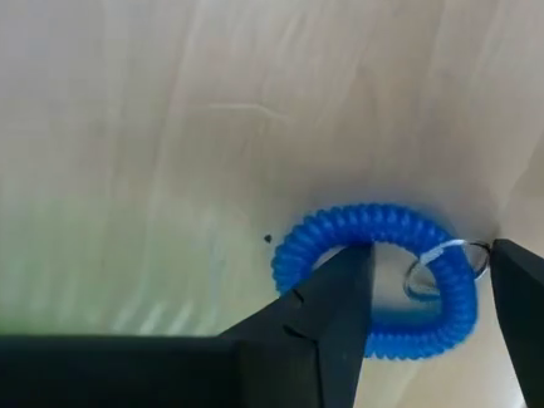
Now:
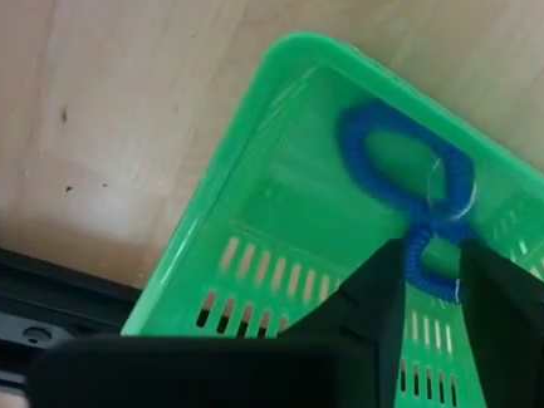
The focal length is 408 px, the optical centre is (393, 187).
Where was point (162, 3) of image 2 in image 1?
out of view
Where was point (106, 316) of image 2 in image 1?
out of view
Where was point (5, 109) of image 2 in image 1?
out of view
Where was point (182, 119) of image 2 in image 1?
out of view
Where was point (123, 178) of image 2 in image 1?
out of view
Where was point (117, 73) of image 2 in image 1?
out of view
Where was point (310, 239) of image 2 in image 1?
out of view
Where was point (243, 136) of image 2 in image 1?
out of view
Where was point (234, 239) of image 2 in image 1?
out of view
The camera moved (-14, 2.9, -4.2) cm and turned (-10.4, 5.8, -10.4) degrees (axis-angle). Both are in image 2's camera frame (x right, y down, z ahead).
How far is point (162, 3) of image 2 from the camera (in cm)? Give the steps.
In image 1: out of view, so can't triangulate
Depth by eye ≈ 12.1 cm
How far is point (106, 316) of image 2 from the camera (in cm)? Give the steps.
In image 1: out of view, so can't triangulate
Depth by eye ≈ 17.3 cm
